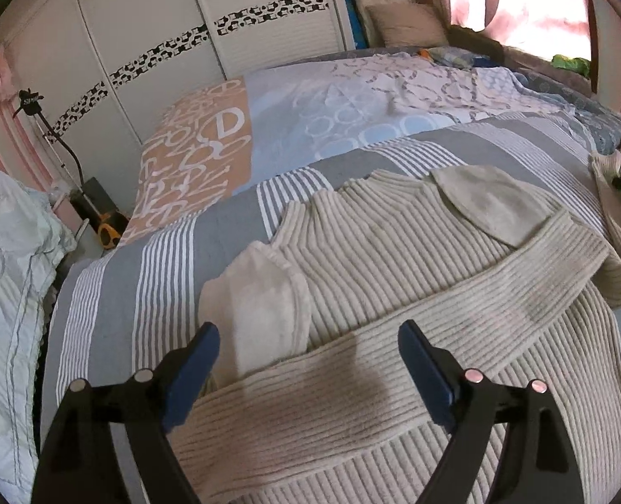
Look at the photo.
Q: the depth at the striped bedspread at (109, 295) (centimeters)? Number only.
A: 26.7
Q: is the patterned duvet at (307, 106) further away than 200 centimetres from cam
Answer yes or no.
A: No
Q: Tell me how far into the scene the beige ribbed sweater at (391, 278) sits, measured from the camera. [centimeters] Number only.
A: 19.1
Q: Compare pixel (401, 397) with pixel (219, 228): which one is closer to the camera?
A: pixel (401, 397)
Q: please estimate depth for pixel (498, 159)
[centimeters] Number only.
A: 26.9
Q: So how far is pixel (219, 228) from pixel (192, 319) (centimeters)? Number only.
A: 11.7
Q: Give the depth of pixel (363, 327) relative to the camera. [centimeters] Number only.
A: 16.0
